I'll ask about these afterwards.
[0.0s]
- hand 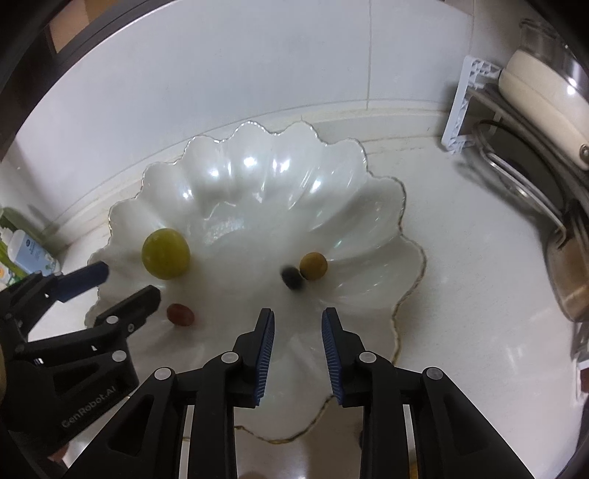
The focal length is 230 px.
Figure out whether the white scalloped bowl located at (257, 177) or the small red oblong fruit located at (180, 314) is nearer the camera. the small red oblong fruit
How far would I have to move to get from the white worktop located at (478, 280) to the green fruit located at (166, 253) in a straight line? 0.304 m
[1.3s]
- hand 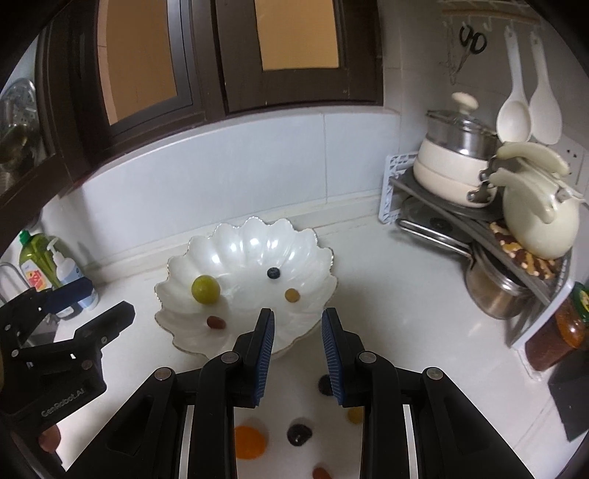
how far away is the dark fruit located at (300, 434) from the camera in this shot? 0.192 m
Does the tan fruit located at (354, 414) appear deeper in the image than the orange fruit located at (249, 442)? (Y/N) Y
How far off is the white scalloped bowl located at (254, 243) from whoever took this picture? 0.427 m
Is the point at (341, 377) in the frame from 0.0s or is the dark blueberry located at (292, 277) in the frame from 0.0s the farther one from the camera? the dark blueberry located at (292, 277) in the frame from 0.0s
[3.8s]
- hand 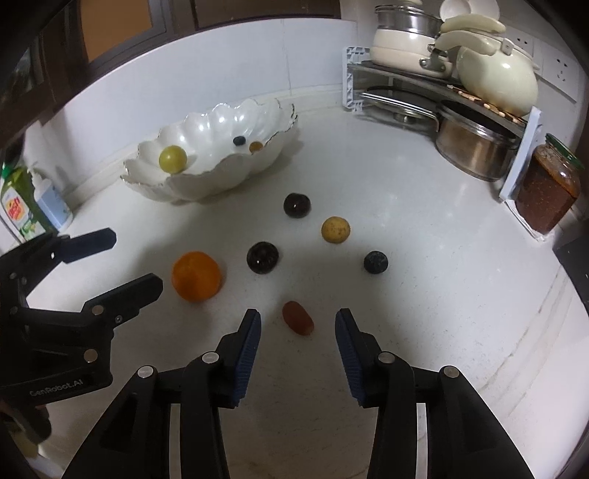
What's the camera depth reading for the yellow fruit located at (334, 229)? 0.206 m
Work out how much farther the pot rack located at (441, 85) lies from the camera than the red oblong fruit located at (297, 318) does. 0.075 m
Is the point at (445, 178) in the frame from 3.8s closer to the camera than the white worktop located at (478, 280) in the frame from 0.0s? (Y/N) N
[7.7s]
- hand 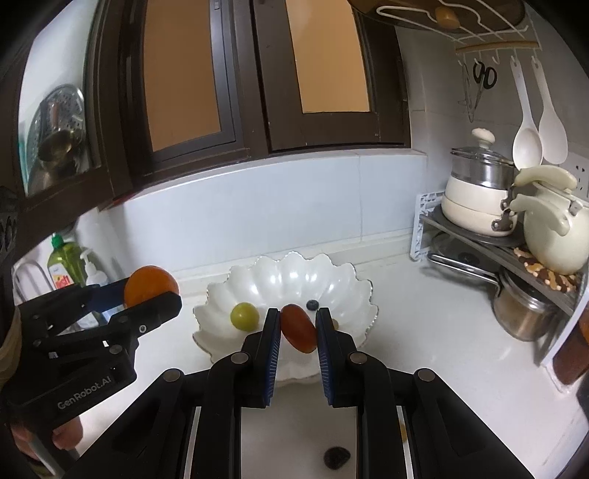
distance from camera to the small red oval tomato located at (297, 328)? 0.114 m
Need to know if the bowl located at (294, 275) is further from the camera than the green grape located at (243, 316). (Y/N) Y
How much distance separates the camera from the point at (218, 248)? 0.462 m
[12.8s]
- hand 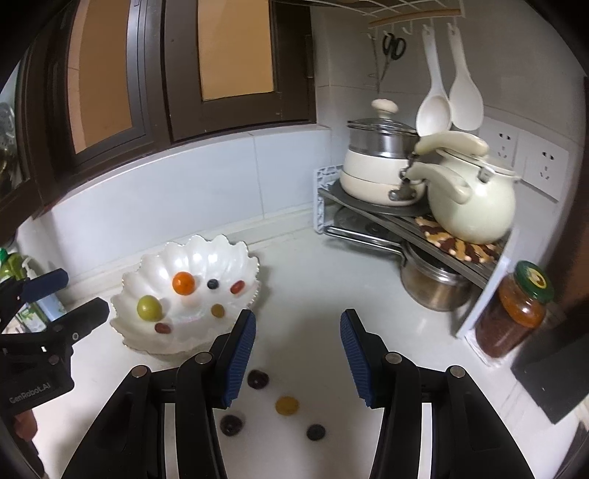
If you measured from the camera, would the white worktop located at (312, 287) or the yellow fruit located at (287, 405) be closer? the yellow fruit
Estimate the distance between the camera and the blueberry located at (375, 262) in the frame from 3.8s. 0.187 m
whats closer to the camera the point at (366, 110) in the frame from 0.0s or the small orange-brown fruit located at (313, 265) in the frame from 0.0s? the small orange-brown fruit located at (313, 265) in the frame from 0.0s
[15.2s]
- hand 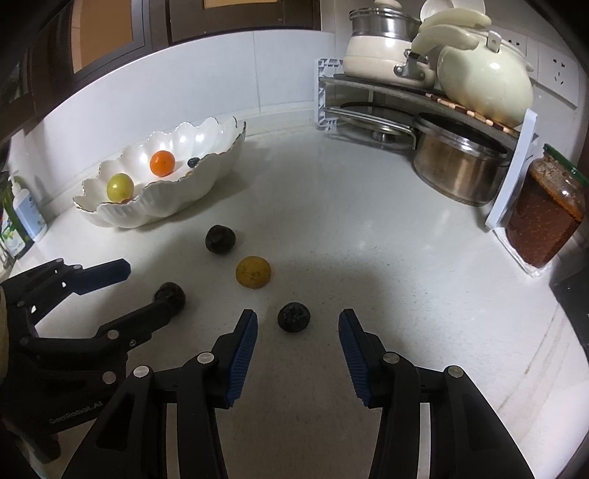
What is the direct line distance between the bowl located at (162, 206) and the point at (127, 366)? 0.162 m
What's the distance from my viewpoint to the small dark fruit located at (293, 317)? 0.149 m
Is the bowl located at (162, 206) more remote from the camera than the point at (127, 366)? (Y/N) Y
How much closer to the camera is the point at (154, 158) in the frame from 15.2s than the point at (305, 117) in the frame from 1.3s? 0.065 m
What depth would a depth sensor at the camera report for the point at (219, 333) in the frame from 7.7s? 0.340 m
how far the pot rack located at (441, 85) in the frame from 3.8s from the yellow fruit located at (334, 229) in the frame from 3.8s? 0.329 m
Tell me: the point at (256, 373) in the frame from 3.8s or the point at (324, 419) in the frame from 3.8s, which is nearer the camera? the point at (324, 419) in the frame from 3.8s
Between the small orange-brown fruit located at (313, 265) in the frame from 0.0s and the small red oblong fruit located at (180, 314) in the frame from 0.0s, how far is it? 0.122 m
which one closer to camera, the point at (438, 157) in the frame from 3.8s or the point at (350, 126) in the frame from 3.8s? the point at (438, 157) in the frame from 3.8s
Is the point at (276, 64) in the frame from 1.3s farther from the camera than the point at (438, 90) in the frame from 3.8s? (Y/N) Y
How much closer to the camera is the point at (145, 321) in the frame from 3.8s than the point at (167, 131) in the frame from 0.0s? 0.042 m
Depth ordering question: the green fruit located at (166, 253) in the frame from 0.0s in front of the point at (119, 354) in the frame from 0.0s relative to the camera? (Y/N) N
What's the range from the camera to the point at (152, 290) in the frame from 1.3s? 0.400 m
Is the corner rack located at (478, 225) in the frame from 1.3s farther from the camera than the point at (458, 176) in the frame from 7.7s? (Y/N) N
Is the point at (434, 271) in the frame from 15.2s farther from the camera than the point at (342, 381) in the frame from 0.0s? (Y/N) Y
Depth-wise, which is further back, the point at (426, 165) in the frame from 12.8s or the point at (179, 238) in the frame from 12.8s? the point at (179, 238) in the frame from 12.8s
